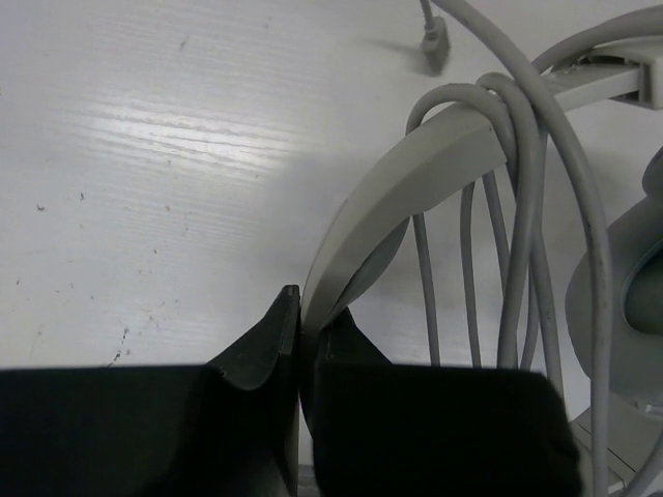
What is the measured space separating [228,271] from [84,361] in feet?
0.370

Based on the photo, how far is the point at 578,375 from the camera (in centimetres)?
30.2

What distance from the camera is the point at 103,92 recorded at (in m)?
0.237

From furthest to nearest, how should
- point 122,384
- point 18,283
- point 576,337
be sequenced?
1. point 18,283
2. point 576,337
3. point 122,384

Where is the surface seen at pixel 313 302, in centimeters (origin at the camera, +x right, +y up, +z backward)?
(-0.4, -1.2, -9.8)

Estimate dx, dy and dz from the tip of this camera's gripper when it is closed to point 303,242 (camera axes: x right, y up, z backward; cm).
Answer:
(-1.2, 2.3, -11.5)

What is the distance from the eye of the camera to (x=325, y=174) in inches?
10.16

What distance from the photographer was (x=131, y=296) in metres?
0.260

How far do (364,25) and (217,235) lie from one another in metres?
0.157

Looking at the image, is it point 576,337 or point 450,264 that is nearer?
point 576,337

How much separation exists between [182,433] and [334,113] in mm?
239

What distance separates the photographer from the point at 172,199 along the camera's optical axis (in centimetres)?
25.2

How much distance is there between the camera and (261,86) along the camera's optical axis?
245 millimetres

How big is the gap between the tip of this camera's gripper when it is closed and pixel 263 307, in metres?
0.128

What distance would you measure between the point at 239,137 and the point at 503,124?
0.655 ft

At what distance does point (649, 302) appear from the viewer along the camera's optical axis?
166 mm

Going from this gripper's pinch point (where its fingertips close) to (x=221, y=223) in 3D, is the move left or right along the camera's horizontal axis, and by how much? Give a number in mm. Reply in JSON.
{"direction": "left", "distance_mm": 64}

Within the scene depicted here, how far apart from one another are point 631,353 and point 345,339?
5.81 inches

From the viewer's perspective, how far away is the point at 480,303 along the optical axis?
28.5cm

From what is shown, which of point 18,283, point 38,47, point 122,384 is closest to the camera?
point 122,384

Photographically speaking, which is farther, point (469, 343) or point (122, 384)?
point (469, 343)

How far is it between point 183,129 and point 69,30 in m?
0.081

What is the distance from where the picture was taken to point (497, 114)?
77 millimetres

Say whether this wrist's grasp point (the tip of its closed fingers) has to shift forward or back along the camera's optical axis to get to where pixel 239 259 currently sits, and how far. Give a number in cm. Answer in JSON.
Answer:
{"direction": "forward", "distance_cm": 11.3}

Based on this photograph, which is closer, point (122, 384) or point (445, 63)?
point (122, 384)

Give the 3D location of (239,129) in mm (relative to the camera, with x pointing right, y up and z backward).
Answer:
(-56, 75, -248)

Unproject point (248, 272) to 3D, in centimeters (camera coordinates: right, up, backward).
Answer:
(-5.4, -1.3, -26.5)
